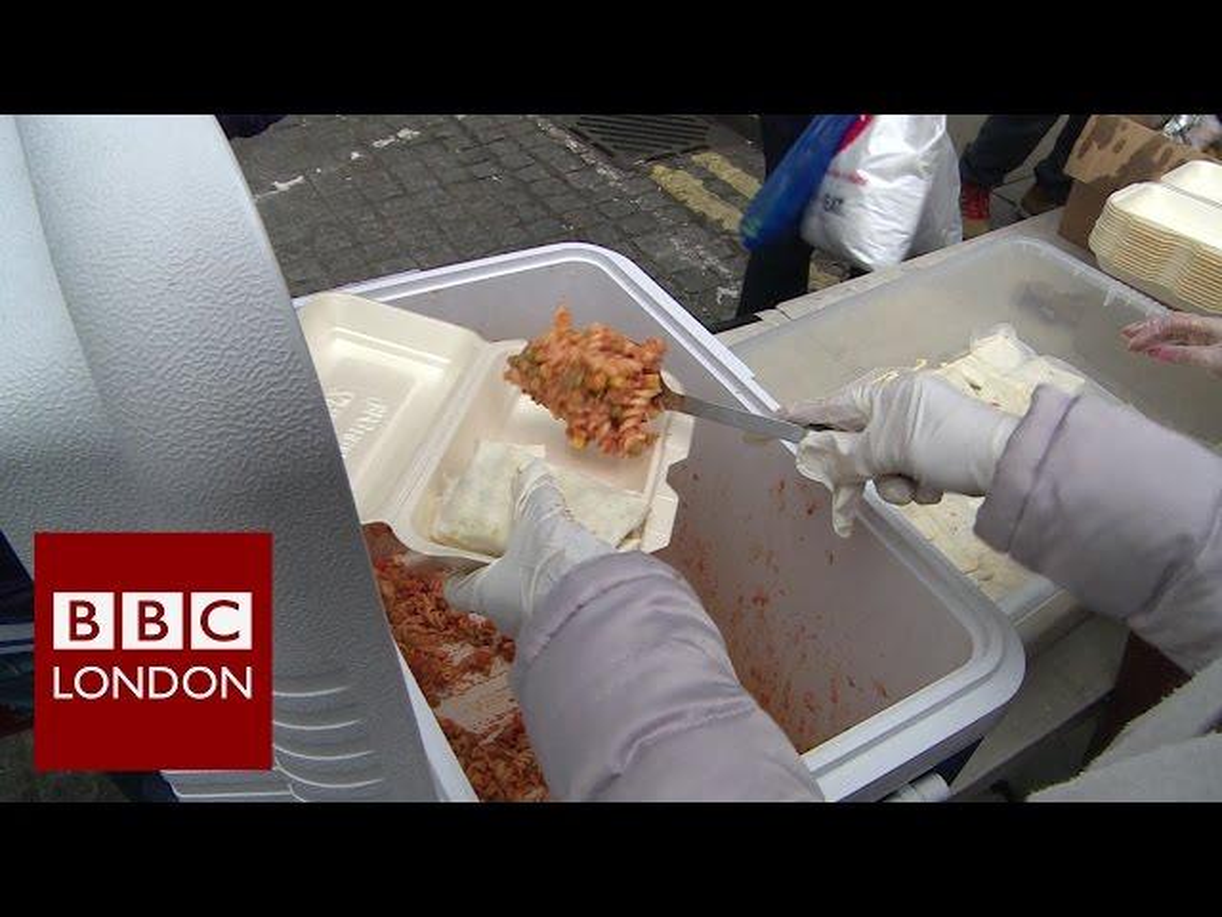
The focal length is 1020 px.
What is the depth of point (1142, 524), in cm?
65.0
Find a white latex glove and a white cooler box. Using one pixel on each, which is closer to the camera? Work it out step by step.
White latex glove: at (900, 442), depth ~ 74.2 cm
White cooler box: at (753, 549), depth ~ 89.8 cm
Compare the depths: 74.2 < 89.8
Closer to the camera: white latex glove
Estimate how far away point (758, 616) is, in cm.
90.4
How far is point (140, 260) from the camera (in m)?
0.416
